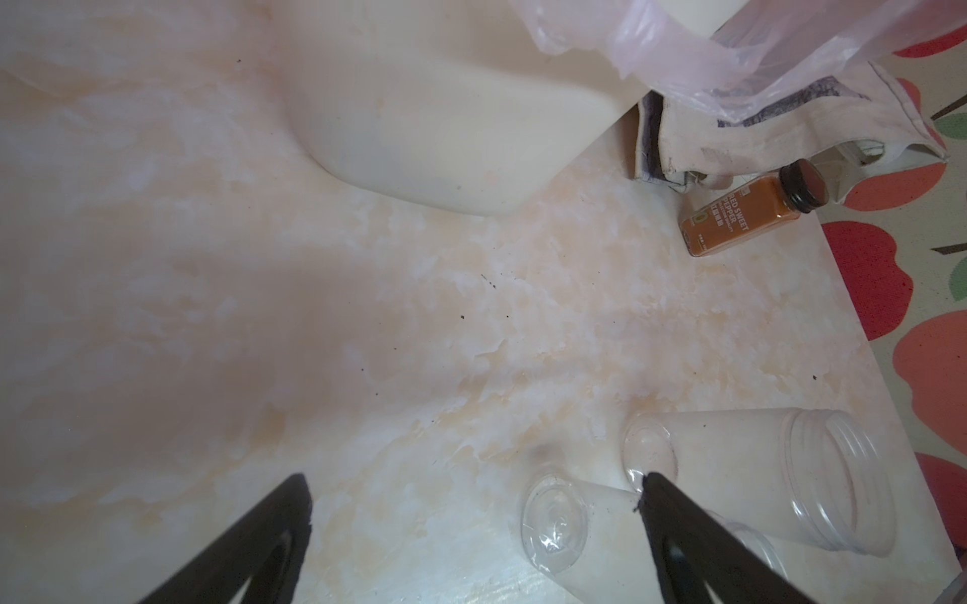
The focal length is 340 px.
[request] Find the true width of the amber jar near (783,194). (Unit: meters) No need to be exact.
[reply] 0.04 meters
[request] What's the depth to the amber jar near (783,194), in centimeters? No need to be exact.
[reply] 29 centimeters
